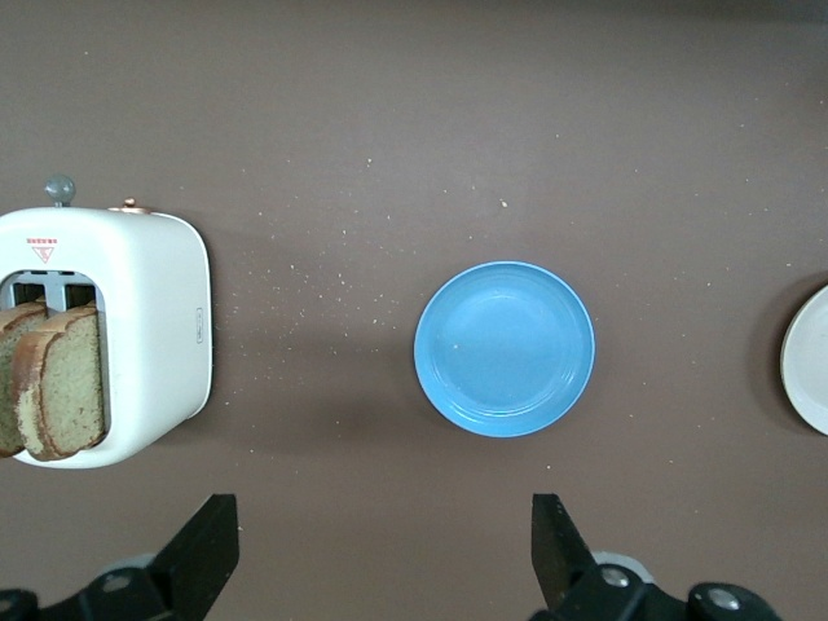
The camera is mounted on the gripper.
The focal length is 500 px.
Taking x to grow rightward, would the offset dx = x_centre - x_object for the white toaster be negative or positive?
positive
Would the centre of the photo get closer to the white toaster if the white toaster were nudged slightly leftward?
no
